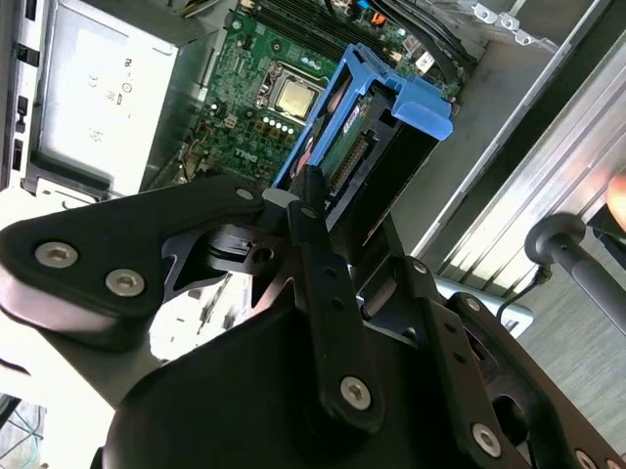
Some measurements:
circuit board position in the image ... column 245, row 88
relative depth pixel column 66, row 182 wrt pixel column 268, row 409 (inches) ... 9.2
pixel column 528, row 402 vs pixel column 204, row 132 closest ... pixel column 528, row 402
